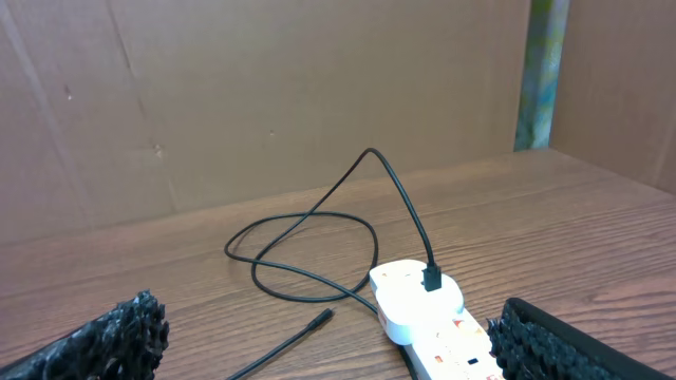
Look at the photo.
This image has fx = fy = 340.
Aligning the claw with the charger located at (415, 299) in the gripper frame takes 6.4 cm to the right and 12.3 cm down.
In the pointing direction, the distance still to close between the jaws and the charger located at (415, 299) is 14.1 cm.
